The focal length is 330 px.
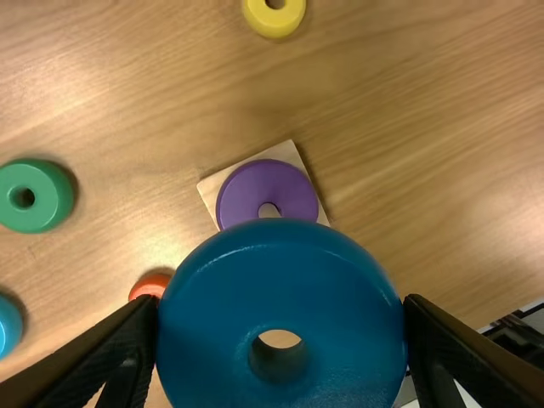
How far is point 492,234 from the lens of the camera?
315mm

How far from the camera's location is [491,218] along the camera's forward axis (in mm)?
313

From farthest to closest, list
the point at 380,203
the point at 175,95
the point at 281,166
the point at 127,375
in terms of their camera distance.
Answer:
the point at 380,203, the point at 175,95, the point at 281,166, the point at 127,375

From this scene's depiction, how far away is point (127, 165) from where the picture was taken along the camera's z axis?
26.9 cm

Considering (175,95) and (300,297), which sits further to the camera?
(175,95)

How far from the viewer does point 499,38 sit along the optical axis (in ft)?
0.95

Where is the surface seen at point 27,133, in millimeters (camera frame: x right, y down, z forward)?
(-193, -54, 256)

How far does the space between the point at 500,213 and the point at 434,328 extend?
11.95 inches

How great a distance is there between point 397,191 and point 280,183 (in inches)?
4.65

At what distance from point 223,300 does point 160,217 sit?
21.6 centimetres

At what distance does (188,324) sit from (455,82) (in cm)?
30.7

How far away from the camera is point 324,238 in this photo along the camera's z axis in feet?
0.27

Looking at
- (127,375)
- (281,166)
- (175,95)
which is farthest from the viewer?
(175,95)

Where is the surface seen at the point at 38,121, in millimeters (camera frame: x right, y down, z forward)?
(-184, -63, 256)

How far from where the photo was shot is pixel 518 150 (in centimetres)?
30.6

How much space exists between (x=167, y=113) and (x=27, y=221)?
0.13 metres

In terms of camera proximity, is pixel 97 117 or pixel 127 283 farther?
pixel 127 283

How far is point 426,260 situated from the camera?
31.1 cm

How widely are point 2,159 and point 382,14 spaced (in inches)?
12.86

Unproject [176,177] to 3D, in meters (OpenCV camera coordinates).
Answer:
(-0.081, -0.021, 0.274)

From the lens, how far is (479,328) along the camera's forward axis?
329mm

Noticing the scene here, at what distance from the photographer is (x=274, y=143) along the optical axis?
279 mm

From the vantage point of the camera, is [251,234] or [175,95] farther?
[175,95]
